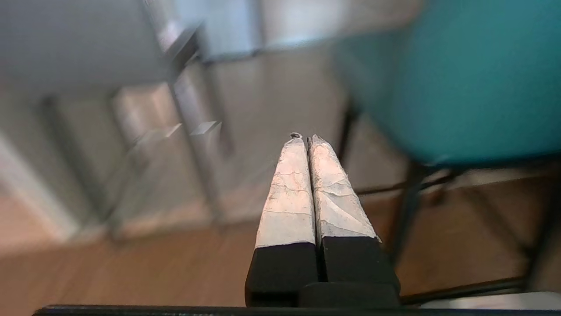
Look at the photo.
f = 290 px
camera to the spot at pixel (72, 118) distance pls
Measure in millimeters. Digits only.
1039

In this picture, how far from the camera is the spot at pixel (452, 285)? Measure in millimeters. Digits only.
774

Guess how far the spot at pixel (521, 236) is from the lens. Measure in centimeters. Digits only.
87.0

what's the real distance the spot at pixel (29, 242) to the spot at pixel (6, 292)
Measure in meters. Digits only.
0.183

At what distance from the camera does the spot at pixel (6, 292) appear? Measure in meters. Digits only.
0.853

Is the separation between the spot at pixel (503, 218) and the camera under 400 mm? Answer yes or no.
no

